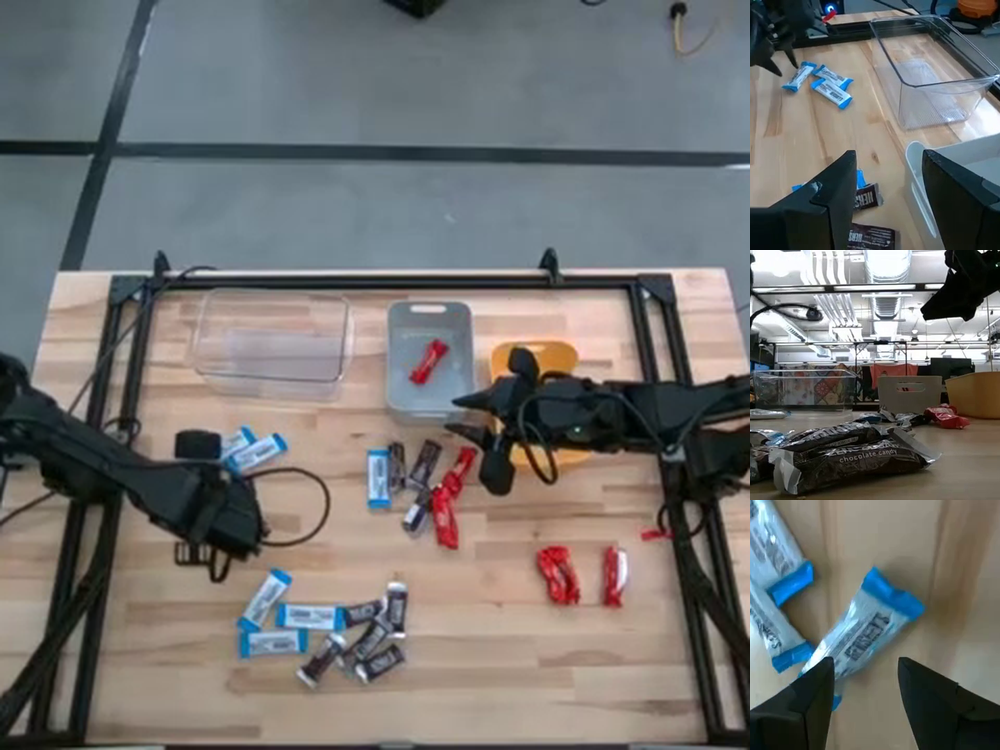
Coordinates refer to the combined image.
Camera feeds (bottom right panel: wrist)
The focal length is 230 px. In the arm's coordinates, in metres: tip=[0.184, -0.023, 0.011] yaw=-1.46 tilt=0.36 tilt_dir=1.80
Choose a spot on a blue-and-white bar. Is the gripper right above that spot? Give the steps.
Blue-and-white bar: pixel (869, 635)
Going straight down, the gripper lands at: (874, 653)
Error right in the picture ≈ -0.003 m
Error up in the picture ≈ 0.010 m
Picture right, in the arm's axes = (cos(yaw), sin(yaw)) = (cos(-1.46), sin(-1.46)) = (0.111, -0.994)
Picture up, in the arm's axes = (-sin(yaw), cos(yaw)) = (0.994, 0.111)
Move = error right × picture right + error up × picture up = -0.003 × (0.111, -0.994) + 0.010 × (0.994, 0.111) = (0.010, 0.004) m
Goal = tip + move = (0.184, -0.023) + (0.010, 0.004) = (0.194, -0.019) m
Distance to move = √(0.010² + 0.004²) = 0.011 m
Lined up (within 0.02 m)? 0.011 < 0.02, so yes
